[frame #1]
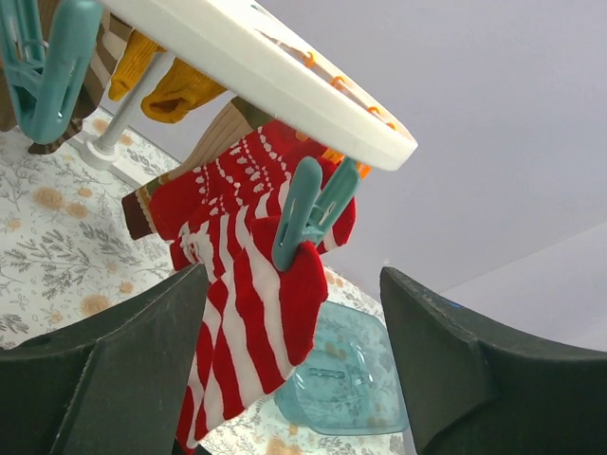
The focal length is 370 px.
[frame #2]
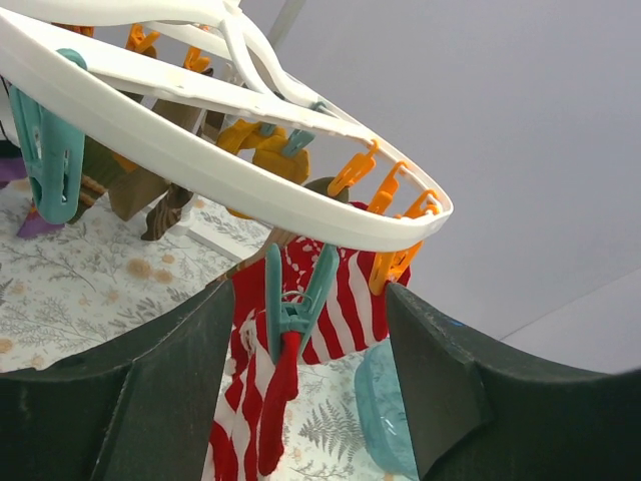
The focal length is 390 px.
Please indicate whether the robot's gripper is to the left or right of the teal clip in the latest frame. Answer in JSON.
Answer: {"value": "right"}
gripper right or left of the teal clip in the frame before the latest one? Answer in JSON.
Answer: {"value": "right"}
